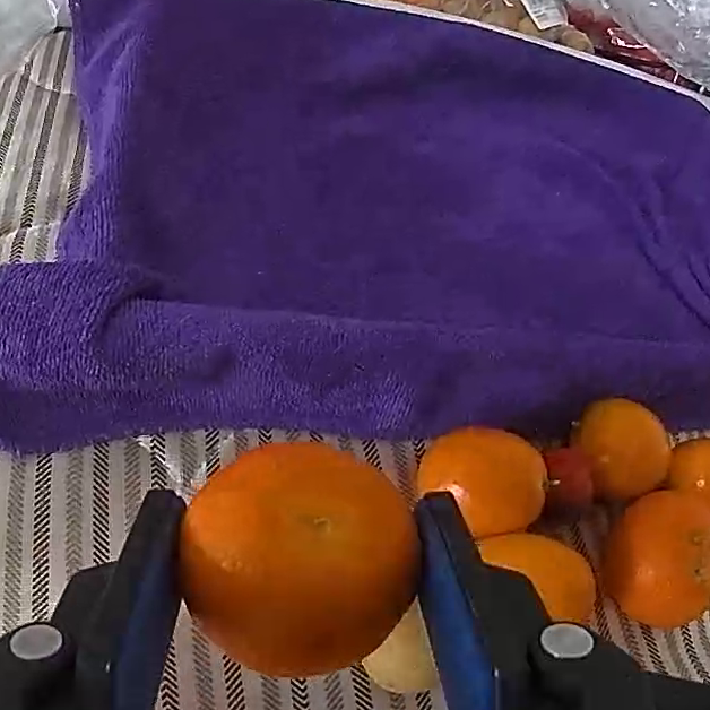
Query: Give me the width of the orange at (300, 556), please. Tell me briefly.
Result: Roughly 38 mm.
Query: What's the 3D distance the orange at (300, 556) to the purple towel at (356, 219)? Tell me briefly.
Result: They're about 179 mm apart.
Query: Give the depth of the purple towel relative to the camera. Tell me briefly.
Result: Depth: 260 mm.
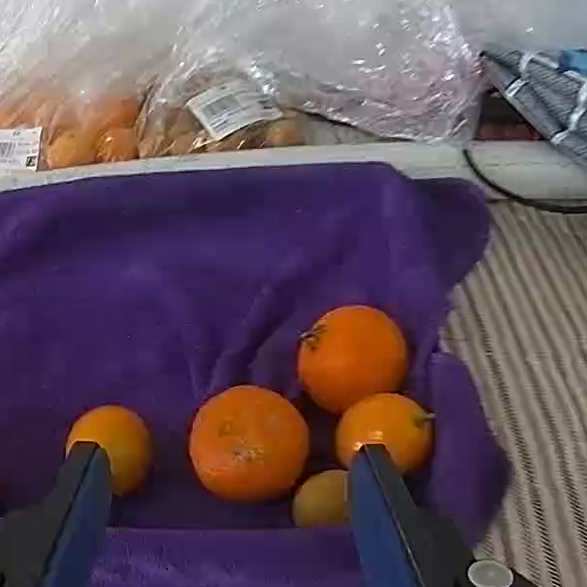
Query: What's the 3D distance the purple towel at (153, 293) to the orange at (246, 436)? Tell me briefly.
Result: They're about 119 mm apart.
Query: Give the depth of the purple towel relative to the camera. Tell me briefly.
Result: Depth: 299 mm.
